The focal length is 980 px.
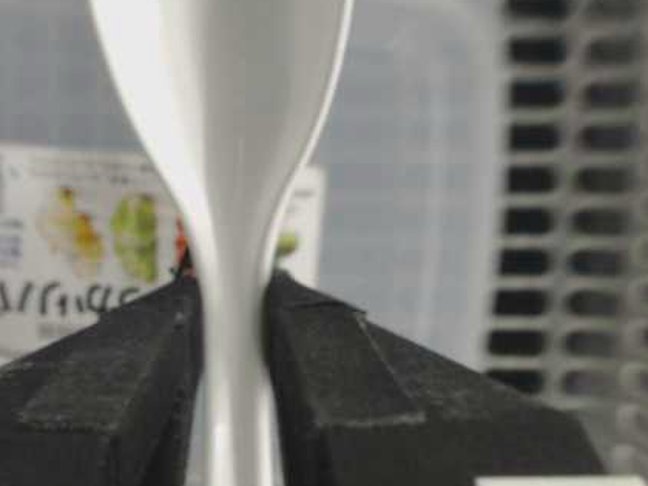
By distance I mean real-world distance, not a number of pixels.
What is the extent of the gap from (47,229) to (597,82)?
0.624 ft

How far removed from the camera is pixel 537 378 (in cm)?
34.7

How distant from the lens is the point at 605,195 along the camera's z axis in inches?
13.17

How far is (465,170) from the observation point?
26.3 cm

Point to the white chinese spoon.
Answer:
[224, 76]

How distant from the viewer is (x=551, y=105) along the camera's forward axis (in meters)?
0.335

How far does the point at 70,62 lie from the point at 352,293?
94 millimetres

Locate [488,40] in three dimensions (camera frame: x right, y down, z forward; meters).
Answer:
(0.042, -0.052, 0.258)

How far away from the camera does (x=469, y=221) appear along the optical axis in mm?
265

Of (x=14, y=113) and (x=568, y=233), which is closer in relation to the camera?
(x=14, y=113)

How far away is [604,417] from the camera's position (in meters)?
0.339

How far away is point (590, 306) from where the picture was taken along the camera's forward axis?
1.125ft

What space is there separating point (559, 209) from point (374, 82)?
0.107 metres

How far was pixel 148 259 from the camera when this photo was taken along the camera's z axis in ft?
0.824

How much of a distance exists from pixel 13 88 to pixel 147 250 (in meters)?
0.053

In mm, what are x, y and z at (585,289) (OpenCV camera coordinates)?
(88, 16, 340)

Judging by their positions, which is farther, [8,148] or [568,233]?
[568,233]
